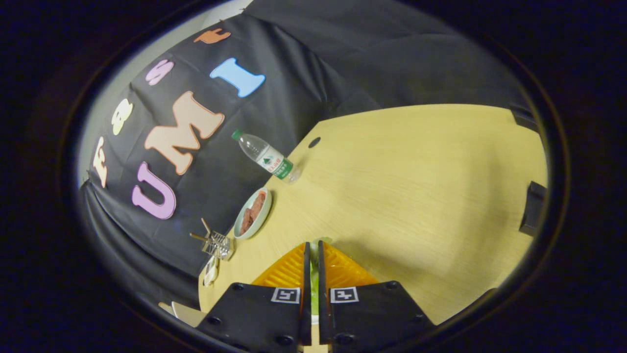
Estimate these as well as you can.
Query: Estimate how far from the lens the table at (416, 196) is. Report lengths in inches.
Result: 7.0 in
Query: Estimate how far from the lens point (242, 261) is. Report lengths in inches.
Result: 14.6 in
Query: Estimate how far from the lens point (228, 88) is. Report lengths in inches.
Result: 23.4 in
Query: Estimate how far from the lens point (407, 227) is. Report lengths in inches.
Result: 6.4 in
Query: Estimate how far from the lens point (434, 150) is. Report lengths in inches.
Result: 7.7 in
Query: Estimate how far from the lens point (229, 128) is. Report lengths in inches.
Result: 25.9 in
